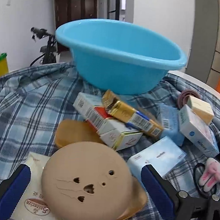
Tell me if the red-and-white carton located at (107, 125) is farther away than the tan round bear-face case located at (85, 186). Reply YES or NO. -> YES
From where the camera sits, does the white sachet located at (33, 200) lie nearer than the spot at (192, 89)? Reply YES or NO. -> YES
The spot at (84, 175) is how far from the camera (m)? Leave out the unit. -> 0.097
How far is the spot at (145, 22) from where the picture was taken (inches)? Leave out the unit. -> 53.7
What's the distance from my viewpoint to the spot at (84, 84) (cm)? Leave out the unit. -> 31.2
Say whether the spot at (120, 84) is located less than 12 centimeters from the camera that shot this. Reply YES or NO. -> NO
